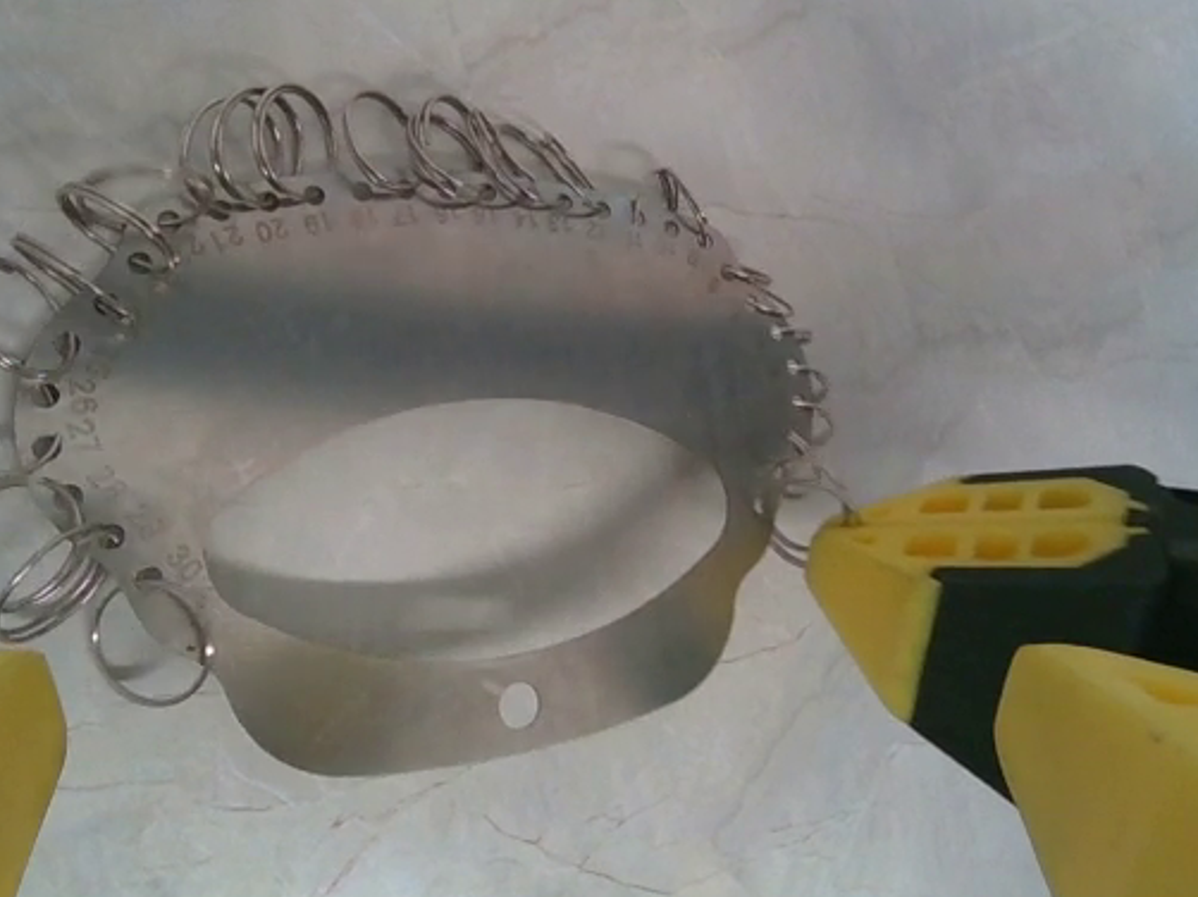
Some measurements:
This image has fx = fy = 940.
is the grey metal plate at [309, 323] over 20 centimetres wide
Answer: No.
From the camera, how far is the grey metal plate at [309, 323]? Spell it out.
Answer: Nineteen centimetres.
